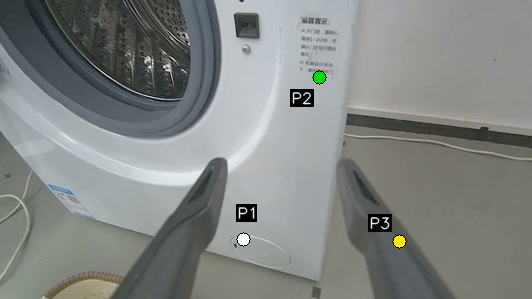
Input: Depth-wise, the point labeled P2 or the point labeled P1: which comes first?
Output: the point labeled P2
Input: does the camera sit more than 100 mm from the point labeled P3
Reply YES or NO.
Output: NO
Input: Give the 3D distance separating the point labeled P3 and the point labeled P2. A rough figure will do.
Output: 189 mm
